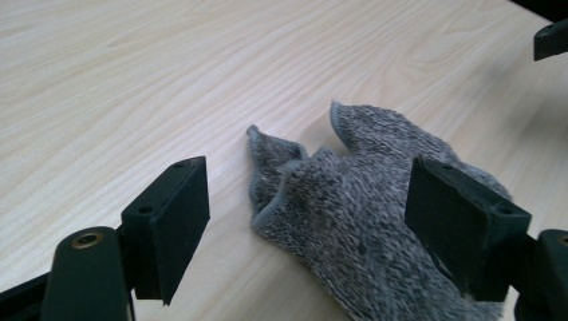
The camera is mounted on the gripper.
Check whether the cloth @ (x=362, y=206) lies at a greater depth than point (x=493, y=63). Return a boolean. False
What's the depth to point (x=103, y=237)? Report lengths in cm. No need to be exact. Close to 7 centimeters.
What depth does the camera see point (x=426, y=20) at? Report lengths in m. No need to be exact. I'd say 0.32 meters.
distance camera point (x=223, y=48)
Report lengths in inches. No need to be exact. Approximately 10 inches.
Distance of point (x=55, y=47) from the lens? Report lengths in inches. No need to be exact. I'd estimate 9 inches.
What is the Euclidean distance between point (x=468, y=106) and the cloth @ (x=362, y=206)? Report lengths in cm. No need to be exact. I get 18 centimeters.
